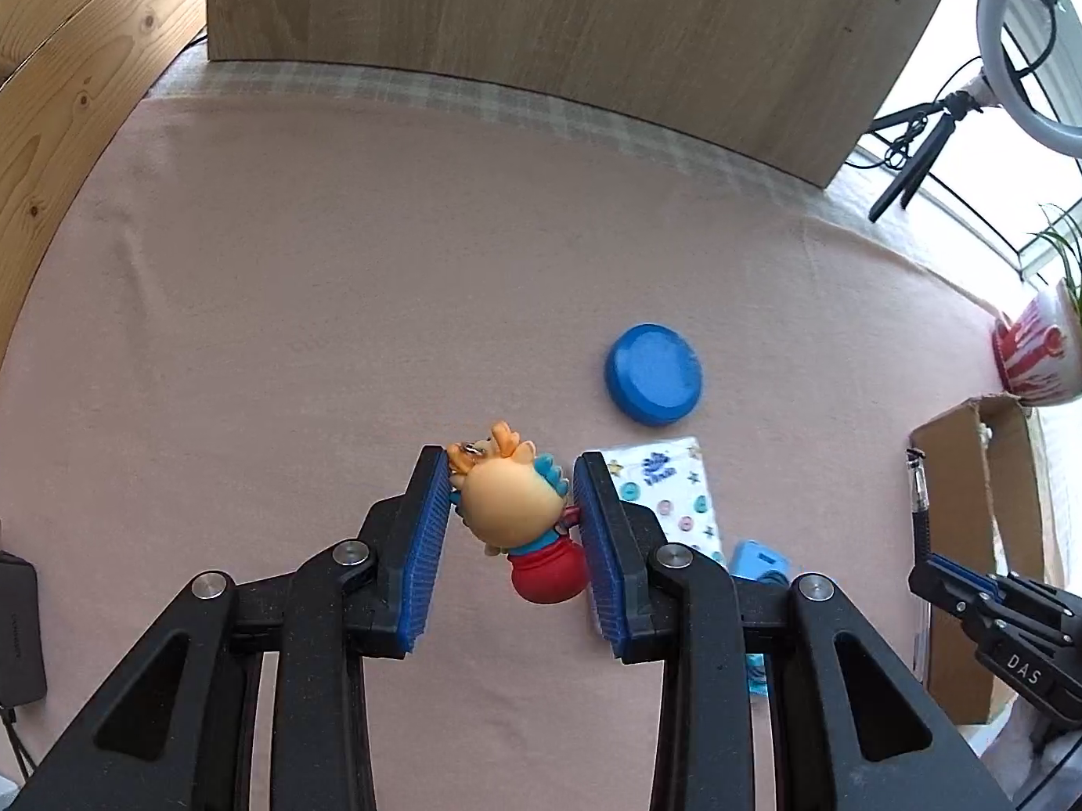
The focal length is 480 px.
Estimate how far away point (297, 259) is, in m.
0.214
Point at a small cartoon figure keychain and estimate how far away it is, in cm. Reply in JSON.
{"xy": [511, 492], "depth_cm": 10.7}
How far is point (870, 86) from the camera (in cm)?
29.4
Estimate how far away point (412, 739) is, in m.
0.134
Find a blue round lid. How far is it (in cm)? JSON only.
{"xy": [651, 364], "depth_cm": 22.2}
